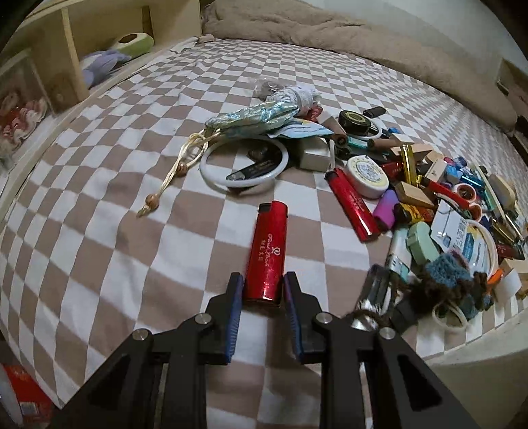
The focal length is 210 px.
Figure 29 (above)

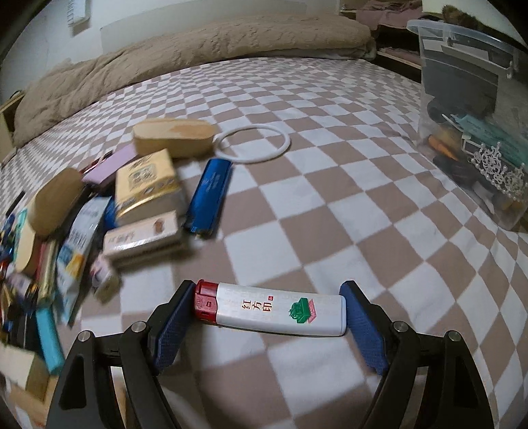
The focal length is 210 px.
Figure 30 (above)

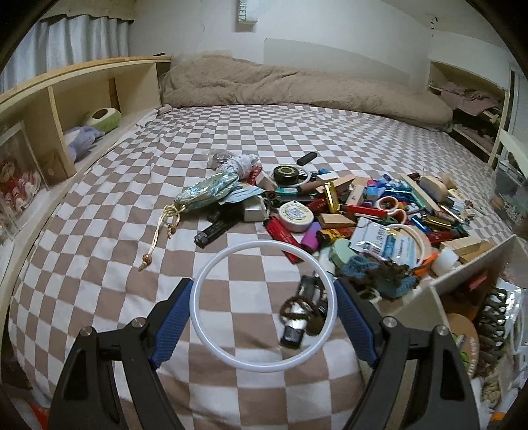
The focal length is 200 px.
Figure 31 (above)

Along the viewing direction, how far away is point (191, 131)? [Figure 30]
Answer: About 191mm.
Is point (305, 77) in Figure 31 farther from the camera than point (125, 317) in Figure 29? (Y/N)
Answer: Y.
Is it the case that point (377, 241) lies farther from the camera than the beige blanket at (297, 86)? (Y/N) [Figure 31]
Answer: N.
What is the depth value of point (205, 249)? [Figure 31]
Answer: About 240mm.
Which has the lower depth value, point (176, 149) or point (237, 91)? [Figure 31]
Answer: Point (176, 149).
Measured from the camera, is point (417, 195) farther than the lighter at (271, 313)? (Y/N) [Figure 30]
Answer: Y.
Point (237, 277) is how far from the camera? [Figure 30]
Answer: About 115mm.
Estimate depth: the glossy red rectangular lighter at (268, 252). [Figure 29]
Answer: About 127mm.
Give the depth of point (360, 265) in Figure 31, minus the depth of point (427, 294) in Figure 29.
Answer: 68mm.
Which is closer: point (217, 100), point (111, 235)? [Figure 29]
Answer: Point (111, 235).
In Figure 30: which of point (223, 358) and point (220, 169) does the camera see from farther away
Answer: Point (220, 169).
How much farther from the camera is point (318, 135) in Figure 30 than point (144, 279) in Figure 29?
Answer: 108mm.
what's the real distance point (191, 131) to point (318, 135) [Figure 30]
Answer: About 139mm.
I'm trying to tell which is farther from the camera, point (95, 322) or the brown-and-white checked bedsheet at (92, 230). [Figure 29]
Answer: The brown-and-white checked bedsheet at (92, 230).
